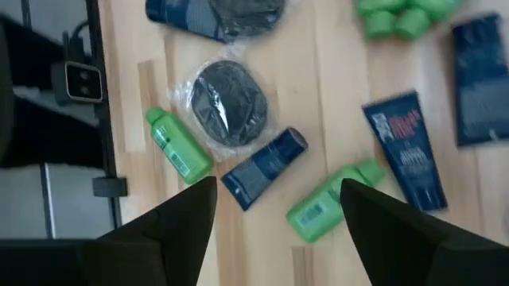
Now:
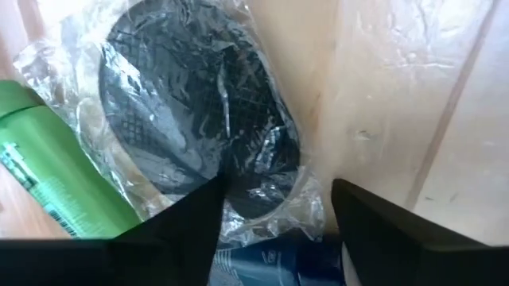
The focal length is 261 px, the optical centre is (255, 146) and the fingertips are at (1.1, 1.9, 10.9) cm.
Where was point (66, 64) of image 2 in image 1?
[181, 93]
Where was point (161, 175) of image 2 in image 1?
[212, 129]
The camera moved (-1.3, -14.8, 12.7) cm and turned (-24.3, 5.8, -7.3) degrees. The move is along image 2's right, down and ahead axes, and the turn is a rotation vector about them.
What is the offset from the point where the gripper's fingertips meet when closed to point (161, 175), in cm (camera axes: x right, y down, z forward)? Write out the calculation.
In image 1: (212, 129)
Lens distortion: small
Without the rotation = (212, 129) rotated by (24.3, -5.8, 7.3) degrees = (187, -3)
Parallax in y = -3 - 175 = -178 px
Pixels from centre = -3 - 146 = -149 px
Depth = (focal length * move down - pixels from centre * move ahead) / parallax = (261 * (-14.8) - (-149) * 12.7) / (-178) = (-3862.8 - (-1892.3)) / (-178) = -1970.5 / (-178) = 11.1 cm
Right of the camera = (x - centre x) * depth / focal length = (161 - 255) * 11.1 / 261 = -4.0 cm
Down from the camera = (y - centre y) * depth / focal length = (175 - 146) * 11.1 / 261 = 1.2 cm
Offset = (right, down, depth) - fingertips = (-4.0, 1.2, 11.1) - (1.1, 1.9, 10.9) = (-5.1, -0.7, 0.2) cm
If I closed now, would that point be between the fingertips? no
